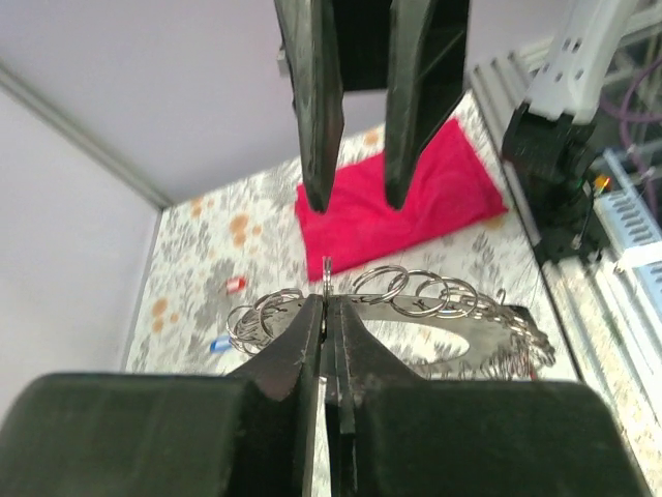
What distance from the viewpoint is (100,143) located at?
0.823 m

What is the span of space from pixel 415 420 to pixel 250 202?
808mm

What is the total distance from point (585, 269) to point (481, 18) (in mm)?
455

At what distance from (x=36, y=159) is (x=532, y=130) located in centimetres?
79.7

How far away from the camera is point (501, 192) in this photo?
1.889 feet

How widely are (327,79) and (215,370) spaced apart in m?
0.597

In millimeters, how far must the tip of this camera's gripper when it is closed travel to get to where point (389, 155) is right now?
63

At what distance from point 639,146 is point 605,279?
0.197 meters

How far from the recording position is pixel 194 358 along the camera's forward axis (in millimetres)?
668

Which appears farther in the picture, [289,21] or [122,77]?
[122,77]

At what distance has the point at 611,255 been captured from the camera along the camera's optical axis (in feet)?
1.547

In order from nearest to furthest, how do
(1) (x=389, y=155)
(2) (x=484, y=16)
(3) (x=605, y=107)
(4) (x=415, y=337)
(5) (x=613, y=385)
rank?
(1) (x=389, y=155) < (5) (x=613, y=385) < (4) (x=415, y=337) < (3) (x=605, y=107) < (2) (x=484, y=16)

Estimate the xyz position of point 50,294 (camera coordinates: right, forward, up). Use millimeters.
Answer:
(-479, 673, -69)

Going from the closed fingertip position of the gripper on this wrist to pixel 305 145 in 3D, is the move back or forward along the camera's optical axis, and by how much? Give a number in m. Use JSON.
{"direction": "back", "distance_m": 0.036}

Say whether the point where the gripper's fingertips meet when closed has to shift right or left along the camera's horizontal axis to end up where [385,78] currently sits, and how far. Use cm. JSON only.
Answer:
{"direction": "right", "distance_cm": 2.6}

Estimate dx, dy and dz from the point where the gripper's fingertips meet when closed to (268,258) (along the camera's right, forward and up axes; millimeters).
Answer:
(-111, 561, 11)

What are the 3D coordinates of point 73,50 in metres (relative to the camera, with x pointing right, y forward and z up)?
(-0.437, 0.668, 0.343)

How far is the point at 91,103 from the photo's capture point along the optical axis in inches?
29.45

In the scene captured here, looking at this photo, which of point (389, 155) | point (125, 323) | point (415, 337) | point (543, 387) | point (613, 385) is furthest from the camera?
point (125, 323)

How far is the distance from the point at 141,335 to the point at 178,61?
1.644ft

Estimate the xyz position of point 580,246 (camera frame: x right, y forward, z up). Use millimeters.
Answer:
(298, 480, 9)

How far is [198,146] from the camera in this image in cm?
84.4

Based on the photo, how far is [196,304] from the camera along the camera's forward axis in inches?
28.75

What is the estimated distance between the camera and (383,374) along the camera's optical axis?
7.7 centimetres

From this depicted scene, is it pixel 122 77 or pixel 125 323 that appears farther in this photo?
pixel 125 323

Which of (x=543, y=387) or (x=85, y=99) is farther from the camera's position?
(x=85, y=99)

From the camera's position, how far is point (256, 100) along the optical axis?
2.516 feet
